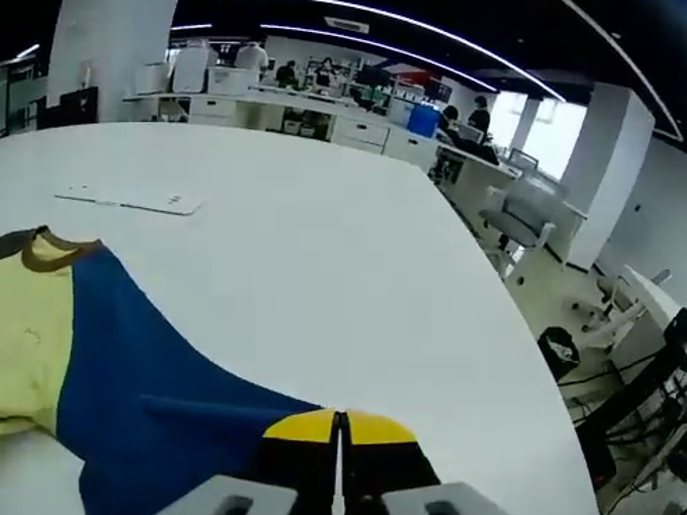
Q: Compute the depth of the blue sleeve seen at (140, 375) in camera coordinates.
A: around 14.9 cm
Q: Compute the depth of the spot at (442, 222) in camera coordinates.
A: around 49.3 cm
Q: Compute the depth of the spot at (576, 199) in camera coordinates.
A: around 296.2 cm
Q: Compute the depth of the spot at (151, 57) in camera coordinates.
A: around 200.3 cm
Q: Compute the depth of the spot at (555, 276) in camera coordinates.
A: around 256.3 cm
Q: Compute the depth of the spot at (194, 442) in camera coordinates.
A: around 12.8 cm
